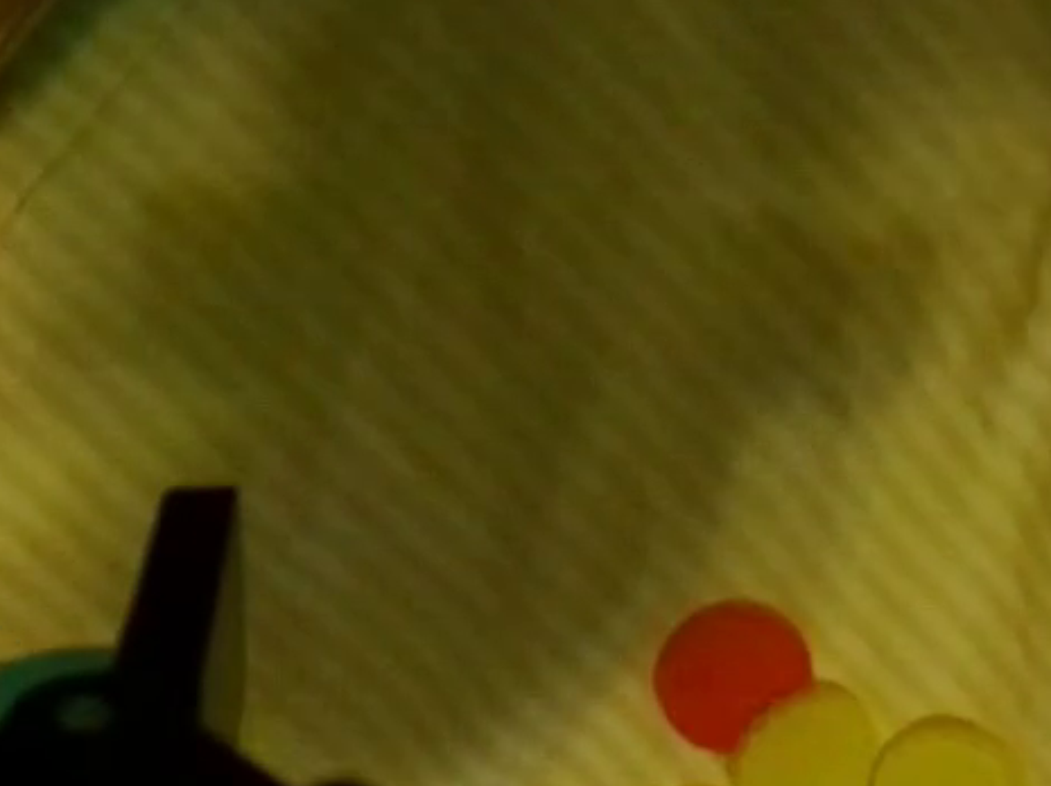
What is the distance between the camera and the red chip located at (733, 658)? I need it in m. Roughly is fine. Roughly 0.33 m
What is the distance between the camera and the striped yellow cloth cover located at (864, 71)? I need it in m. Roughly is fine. Roughly 0.31 m
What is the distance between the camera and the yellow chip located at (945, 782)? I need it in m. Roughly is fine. Roughly 0.34 m
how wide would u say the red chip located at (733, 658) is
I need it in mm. Roughly 31 mm
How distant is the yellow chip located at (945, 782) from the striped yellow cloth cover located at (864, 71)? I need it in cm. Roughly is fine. Roughly 15 cm
